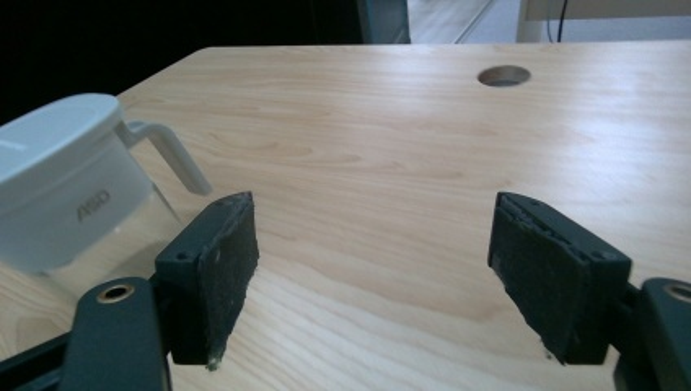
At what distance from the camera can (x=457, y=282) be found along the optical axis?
0.19 metres

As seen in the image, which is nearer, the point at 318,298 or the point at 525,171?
the point at 318,298

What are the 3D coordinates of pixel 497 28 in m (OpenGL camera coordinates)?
(0.899, 0.980, -2.070)

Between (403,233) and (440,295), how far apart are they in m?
0.05

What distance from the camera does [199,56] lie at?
623mm

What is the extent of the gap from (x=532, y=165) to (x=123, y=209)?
0.26 m

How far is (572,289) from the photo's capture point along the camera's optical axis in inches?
2.64

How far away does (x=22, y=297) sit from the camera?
9.96 inches

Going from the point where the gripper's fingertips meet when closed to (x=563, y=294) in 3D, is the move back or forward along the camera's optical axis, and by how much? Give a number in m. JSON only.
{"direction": "back", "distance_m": 0.043}

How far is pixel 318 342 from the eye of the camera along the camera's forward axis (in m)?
0.18

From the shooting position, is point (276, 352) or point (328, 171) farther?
point (328, 171)

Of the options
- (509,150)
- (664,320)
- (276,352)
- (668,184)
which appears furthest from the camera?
(509,150)

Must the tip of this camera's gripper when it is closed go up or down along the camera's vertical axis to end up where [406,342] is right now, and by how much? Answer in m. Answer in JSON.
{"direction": "down", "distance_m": 0.066}

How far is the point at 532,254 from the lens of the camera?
0.08 metres

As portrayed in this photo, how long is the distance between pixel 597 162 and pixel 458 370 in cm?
17.7

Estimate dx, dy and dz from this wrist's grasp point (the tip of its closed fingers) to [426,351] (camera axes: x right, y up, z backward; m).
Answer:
(0.030, -0.068, -0.057)

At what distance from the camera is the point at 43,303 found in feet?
0.80

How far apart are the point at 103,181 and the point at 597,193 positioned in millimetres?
280

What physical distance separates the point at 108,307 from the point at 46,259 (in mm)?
151

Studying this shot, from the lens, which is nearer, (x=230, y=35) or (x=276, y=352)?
(x=276, y=352)

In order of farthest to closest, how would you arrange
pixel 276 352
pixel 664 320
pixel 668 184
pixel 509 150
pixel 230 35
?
pixel 230 35 > pixel 509 150 > pixel 668 184 > pixel 276 352 > pixel 664 320

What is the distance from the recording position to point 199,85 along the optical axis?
0.51m

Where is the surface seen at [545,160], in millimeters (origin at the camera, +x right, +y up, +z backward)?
(143, 25, -251)

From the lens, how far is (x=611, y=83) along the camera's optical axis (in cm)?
30.6

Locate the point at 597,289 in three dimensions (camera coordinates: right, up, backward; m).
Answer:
(0.047, -0.017, -0.065)

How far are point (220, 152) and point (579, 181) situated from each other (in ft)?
1.00

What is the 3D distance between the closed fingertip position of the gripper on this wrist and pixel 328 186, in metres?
0.17
